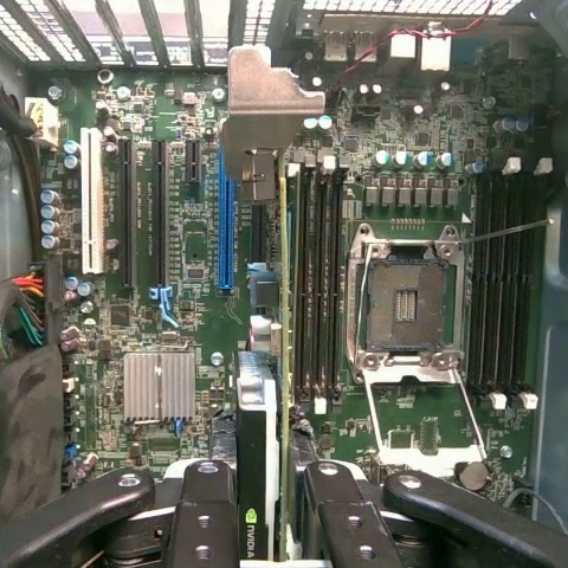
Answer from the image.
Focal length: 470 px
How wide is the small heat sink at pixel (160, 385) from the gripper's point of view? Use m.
0.045 m
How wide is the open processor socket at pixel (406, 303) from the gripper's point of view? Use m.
0.077 m
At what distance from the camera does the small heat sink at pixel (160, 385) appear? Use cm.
29.6 cm
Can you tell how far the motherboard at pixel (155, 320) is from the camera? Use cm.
29.6 cm
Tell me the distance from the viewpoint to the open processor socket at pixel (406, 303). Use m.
0.299 m
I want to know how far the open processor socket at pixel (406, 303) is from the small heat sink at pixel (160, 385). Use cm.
16.6 cm
